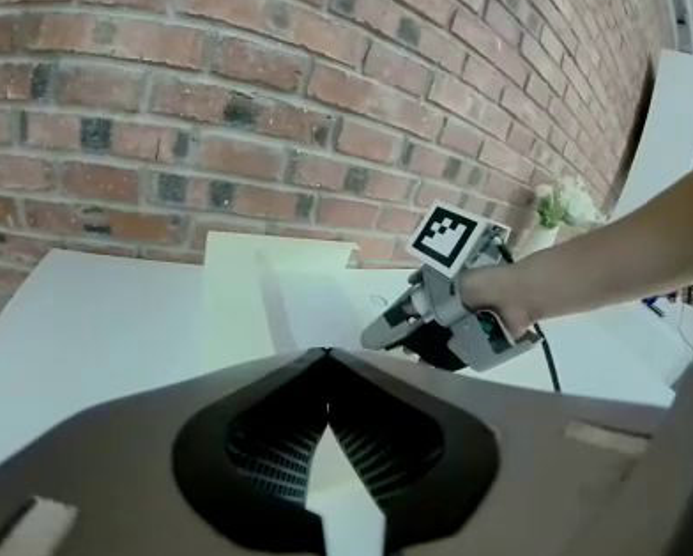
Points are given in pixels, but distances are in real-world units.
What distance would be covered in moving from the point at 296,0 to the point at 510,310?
41.4 cm

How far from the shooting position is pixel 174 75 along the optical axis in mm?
211

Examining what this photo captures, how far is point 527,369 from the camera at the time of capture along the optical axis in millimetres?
403

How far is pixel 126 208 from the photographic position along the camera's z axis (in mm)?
279

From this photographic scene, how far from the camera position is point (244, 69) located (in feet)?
0.783

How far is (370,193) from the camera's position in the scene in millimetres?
420

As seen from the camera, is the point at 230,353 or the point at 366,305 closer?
the point at 230,353

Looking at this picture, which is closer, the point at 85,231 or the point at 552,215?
the point at 85,231

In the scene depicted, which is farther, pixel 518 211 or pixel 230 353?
pixel 518 211

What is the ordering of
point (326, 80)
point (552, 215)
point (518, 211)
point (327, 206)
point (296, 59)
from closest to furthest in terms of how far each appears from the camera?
point (296, 59) < point (326, 80) < point (327, 206) < point (552, 215) < point (518, 211)

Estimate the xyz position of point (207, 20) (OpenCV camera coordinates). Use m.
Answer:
(-0.155, -0.278, 0.186)

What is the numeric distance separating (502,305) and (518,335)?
33 millimetres

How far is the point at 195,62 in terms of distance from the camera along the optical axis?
21.2 centimetres

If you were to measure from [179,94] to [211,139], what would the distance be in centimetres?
6.6

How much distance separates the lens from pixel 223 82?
23.9 cm

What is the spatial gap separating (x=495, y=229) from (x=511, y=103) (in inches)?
15.32

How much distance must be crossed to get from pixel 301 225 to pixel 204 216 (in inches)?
5.76

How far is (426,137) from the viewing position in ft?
1.300

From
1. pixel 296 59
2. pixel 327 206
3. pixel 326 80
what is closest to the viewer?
pixel 296 59

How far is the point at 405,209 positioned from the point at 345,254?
0.453 feet

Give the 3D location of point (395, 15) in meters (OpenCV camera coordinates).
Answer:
(0.074, -0.352, 0.253)

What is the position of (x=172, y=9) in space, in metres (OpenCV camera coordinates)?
(-0.191, -0.282, 0.162)

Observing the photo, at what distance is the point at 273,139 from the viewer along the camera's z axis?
306 mm
